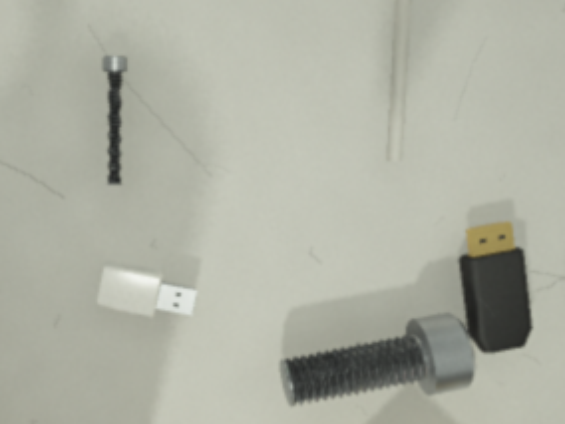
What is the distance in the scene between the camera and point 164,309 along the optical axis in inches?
9.12

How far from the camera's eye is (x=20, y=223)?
9.04 inches

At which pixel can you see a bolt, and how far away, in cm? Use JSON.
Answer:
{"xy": [386, 363], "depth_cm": 23.7}

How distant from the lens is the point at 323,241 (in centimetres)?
24.9

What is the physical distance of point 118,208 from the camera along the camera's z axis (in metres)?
0.235

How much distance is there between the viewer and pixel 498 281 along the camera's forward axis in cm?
25.2

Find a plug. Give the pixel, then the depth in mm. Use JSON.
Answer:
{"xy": [142, 291], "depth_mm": 228}

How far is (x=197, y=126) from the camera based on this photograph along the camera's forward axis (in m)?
0.238

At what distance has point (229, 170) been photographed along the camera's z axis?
0.241 metres
